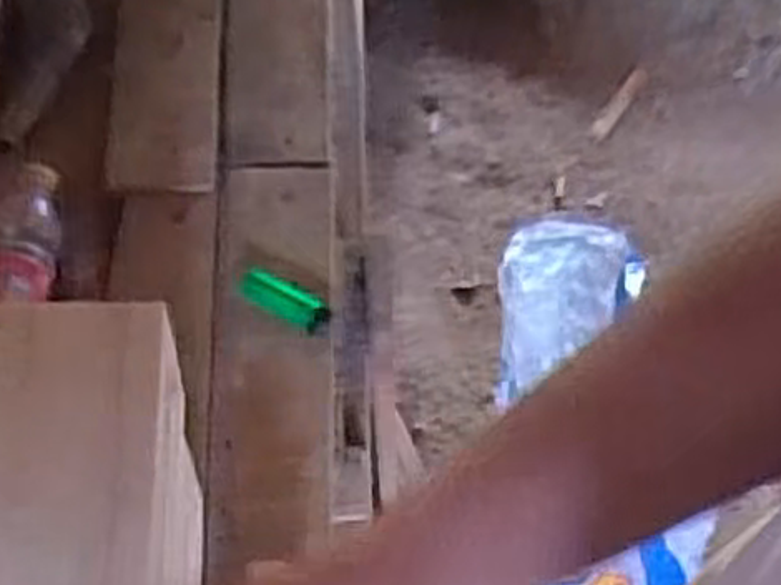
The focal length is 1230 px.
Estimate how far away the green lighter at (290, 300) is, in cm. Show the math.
Edges: (239, 278), (330, 323)
Actual span ≈ 7.6 cm
Apparent span = √((330 − 239)² + (323 − 278)²) = 102 px
Distance from the camera = focal length × actual span / apparent span = 1230 × 7.6 / 102 = 91.6 cm
